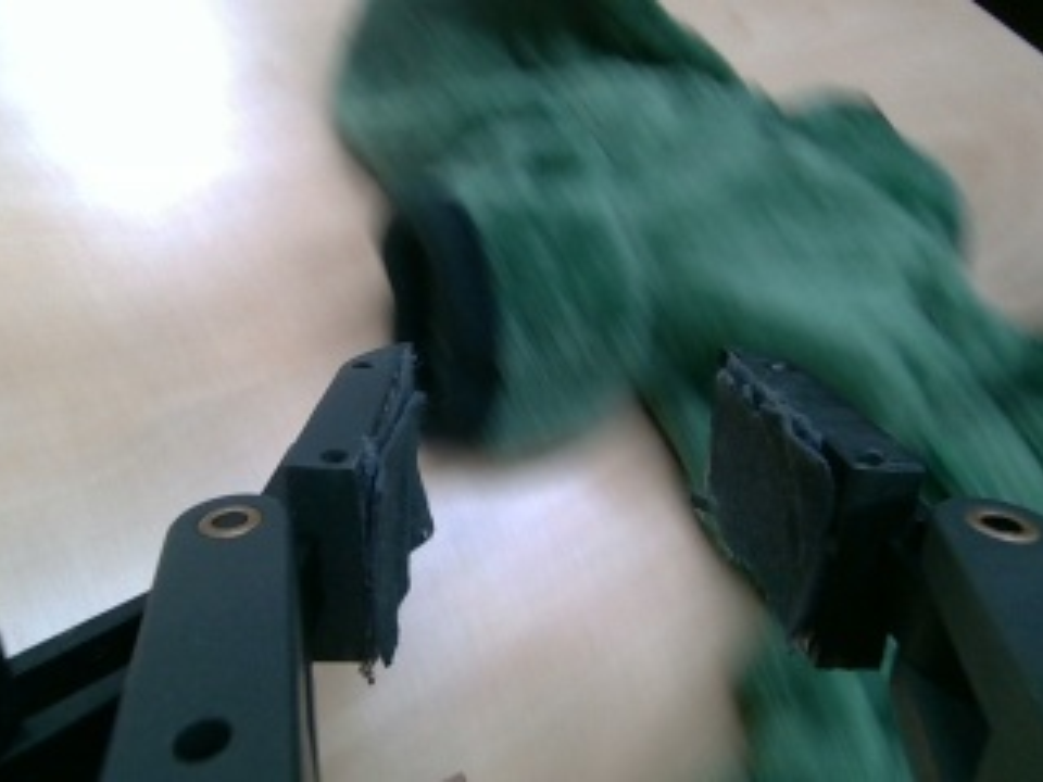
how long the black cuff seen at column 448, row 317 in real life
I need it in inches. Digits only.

2.0

